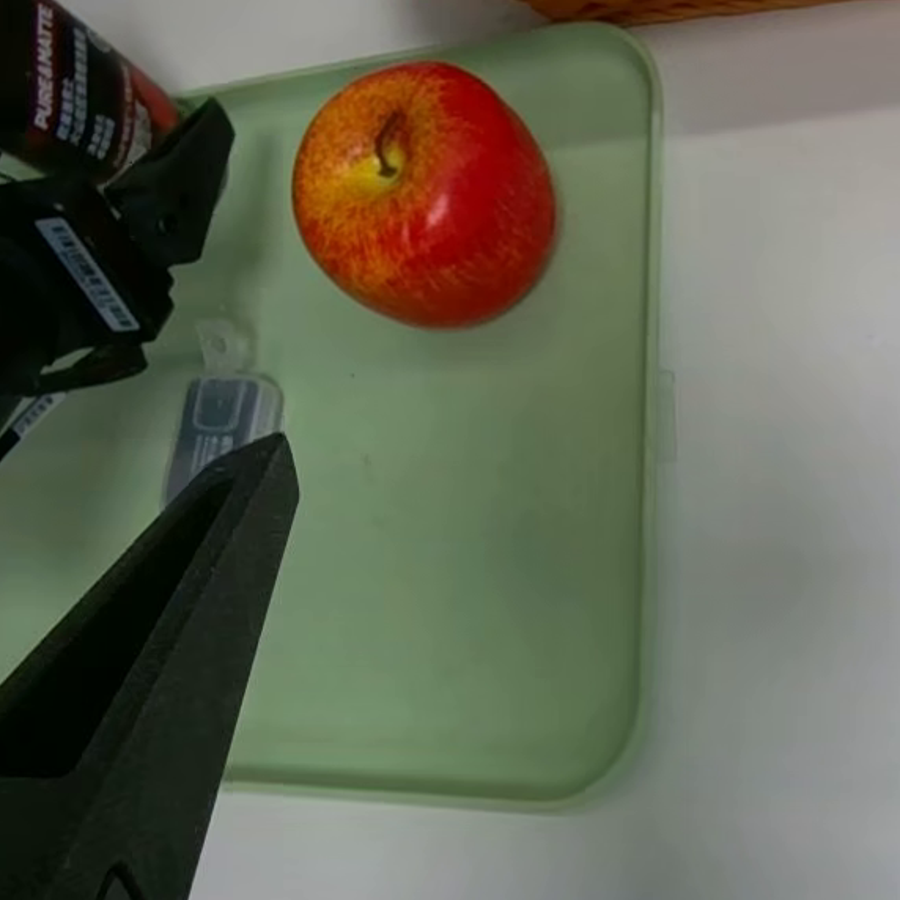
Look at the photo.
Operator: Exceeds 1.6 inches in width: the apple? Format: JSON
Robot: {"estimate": true}
